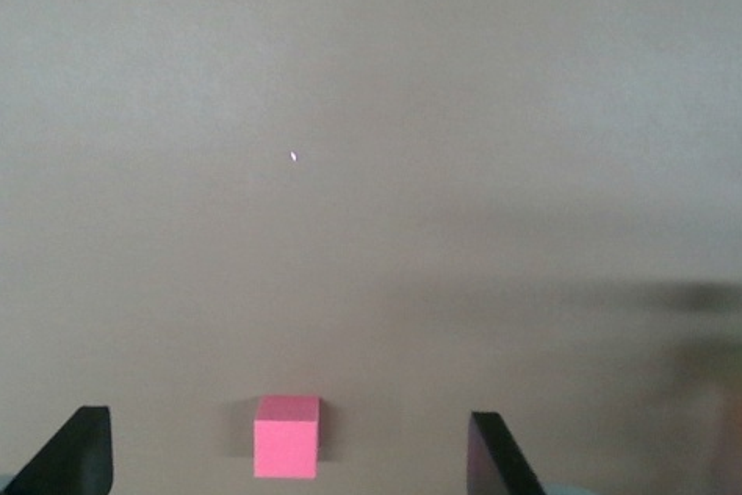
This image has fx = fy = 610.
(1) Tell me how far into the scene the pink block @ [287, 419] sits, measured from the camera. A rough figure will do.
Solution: 60 centimetres
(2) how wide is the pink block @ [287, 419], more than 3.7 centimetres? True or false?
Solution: true
